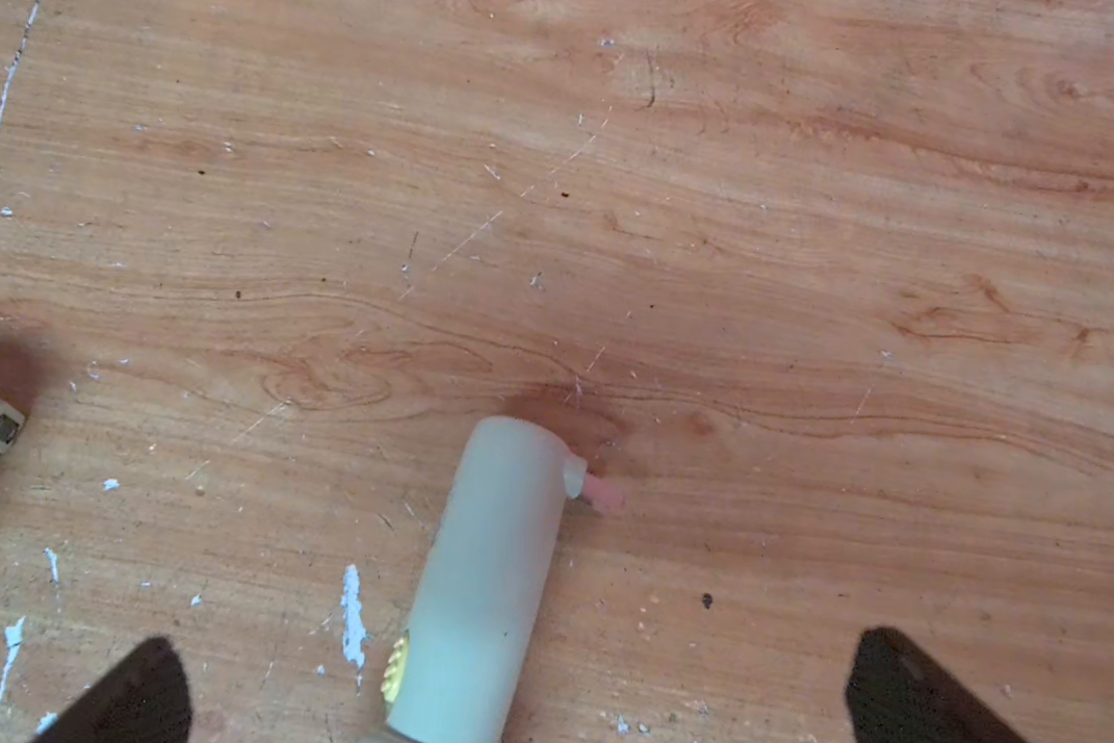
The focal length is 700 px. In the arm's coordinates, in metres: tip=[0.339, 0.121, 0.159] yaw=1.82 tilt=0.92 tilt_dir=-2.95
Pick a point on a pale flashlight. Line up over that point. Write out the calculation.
Pale flashlight: pixel (484, 584)
Spot straight below the gripper: (490, 656)
Gap right in the picture: about -0.003 m
Gap up in the picture: about 0.017 m
Picture right, in the arm's axes = (cos(yaw), sin(yaw)) = (cos(1.82), sin(1.82)) = (-0.247, 0.969)
Picture up, in the arm's axes = (-sin(yaw), cos(yaw)) = (-0.969, -0.247)
Move = gap right * picture right + gap up * picture up = -0.003 * (-0.247, 0.969) + 0.017 * (-0.969, -0.247) = (-0.016, -0.007) m
New position = tip + move = (0.339, 0.121) + (-0.016, -0.007) = (0.323, 0.114) m
Length of the move = sqrt((-0.016)^2 + (-0.007)^2) = 0.017 m
Lined up already (within 0.02 m)? 0.017 < 0.02, so yes
